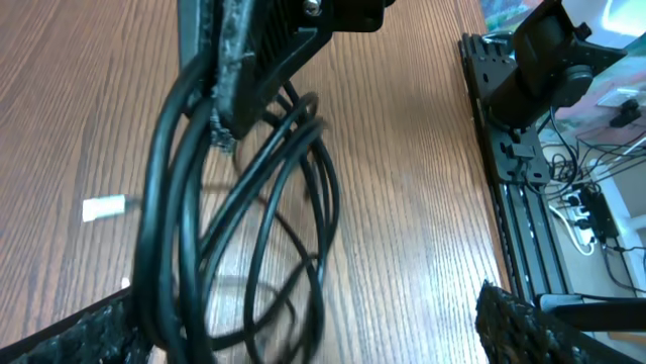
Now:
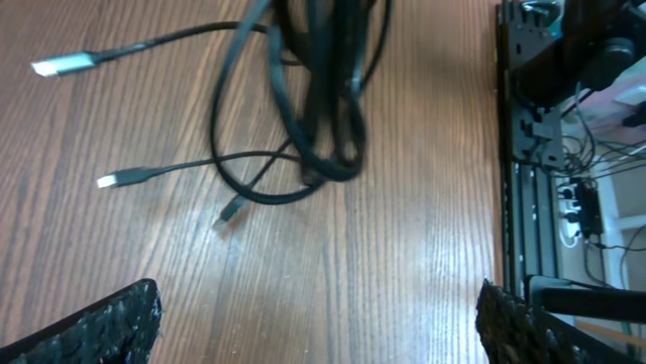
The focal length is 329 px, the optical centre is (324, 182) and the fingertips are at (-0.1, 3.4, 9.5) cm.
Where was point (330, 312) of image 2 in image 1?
[344, 361]
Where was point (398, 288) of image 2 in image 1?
[409, 327]
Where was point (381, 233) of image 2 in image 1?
[383, 273]
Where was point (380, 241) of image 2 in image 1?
[383, 281]
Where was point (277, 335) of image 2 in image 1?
out of view
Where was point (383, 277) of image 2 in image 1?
[392, 317]
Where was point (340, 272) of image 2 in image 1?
[349, 318]
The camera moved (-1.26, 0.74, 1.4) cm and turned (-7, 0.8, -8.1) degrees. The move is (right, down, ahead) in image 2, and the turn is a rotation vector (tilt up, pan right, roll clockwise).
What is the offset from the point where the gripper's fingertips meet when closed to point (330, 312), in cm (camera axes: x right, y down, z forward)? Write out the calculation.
In image 1: (344, 361)
Lens distortion: small
Corrected for the turn = (344, 361) rotated by (7, -0.8, 8.1) degrees = (317, 313)
Disparity in x = 317 - 330 = -13 px
Pixels from centre = 317 - 324 = -7 px
Depth = (focal length * move right - pixels from centre * move ahead) / disparity = (329 * (-1.26) - (-7) * 1.4) / (-13) = (-414.54 - (-9.8)) / (-13) = -404.74 / (-13) = 31.1 cm
Right of the camera = (x - centre x) * depth / focal length = (330 - 324) * 31.1 / 329 = 0.6 cm
Down from the camera = (y - centre y) * depth / focal length = (312 - 182) * 31.1 / 329 = 12.3 cm
Offset = (right, down, depth) - fingertips = (0.6, 12.3, 31.1) - (-0.1, 3.4, 9.5) = (0.7, 8.9, 21.6) cm
Between the fingers? no
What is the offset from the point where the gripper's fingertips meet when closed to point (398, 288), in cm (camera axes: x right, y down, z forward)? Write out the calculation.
In image 1: (409, 327)
Lens distortion: small
Corrected for the turn = (409, 327) rotated by (7, -0.8, 8.1) degrees = (383, 290)
Disparity in x = 383 - 398 = -15 px
Pixels from centre = 383 - 324 = 59 px
Depth = (focal length * move right - pixels from centre * move ahead) / disparity = (329 * (-1.26) - 59 * 1.4) / (-15) = (-414.54 - 82.6) / (-15) = -497.14 / (-15) = 33.1 cm
Right of the camera = (x - centre x) * depth / focal length = (398 - 324) * 33.1 / 329 = 7.4 cm
Down from the camera = (y - centre y) * depth / focal length = (288 - 182) * 33.1 / 329 = 10.7 cm
Offset = (right, down, depth) - fingertips = (7.4, 10.7, 33.1) - (-0.1, 3.4, 9.5) = (7.5, 7.3, 23.6) cm
Between the fingers? no
